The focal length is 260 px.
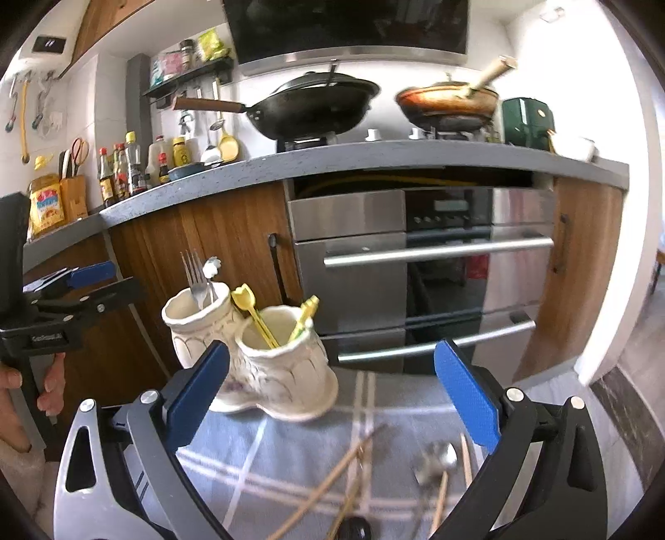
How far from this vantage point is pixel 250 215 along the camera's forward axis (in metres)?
0.438

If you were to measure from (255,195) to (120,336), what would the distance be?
50.3 cm

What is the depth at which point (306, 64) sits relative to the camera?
29.35 inches

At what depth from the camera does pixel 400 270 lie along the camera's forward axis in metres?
0.477

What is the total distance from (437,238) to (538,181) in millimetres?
348

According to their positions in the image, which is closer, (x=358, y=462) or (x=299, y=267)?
(x=358, y=462)

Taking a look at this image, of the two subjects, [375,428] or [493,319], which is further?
[493,319]

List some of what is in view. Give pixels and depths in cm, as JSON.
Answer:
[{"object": "fork", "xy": [195, 278], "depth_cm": 28.0}, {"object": "metal spoon", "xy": [437, 457], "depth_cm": 18.2}]

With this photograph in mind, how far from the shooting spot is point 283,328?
0.914 ft

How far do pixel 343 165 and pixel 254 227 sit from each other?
194 millimetres

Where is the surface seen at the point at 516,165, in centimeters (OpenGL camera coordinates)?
(35.2, 20.0, -35.3)

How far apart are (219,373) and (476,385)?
104 mm

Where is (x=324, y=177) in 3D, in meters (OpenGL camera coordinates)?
(-0.009, 0.184, -0.473)

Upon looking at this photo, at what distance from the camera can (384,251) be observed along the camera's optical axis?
16.76 inches

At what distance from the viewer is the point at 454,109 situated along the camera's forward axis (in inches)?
19.45

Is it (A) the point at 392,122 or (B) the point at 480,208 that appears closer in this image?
(B) the point at 480,208

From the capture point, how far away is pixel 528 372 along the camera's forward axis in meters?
0.611

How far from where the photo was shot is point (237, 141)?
873mm
